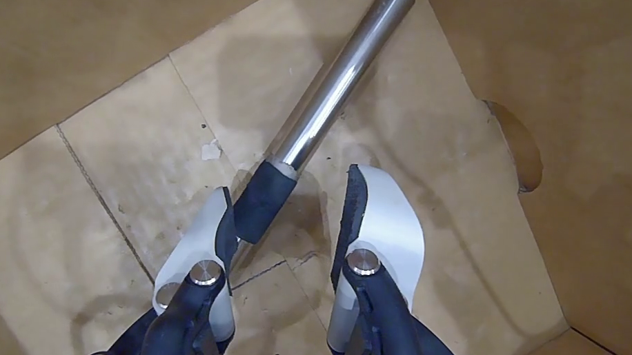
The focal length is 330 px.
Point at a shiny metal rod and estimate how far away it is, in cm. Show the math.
Location: (310, 120)
Opposite edges: (328, 67), (356, 86)
Span in pixels = sqrt((356 - 328)^2 + (86 - 67)^2) = 34 px
True span: about 1.5 cm
Depth = focal length * true span / span in pixels = 330 * 1.5 / 34 = 14.6 cm
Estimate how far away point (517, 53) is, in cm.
11.2
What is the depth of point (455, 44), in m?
0.142
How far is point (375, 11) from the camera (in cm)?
13.8
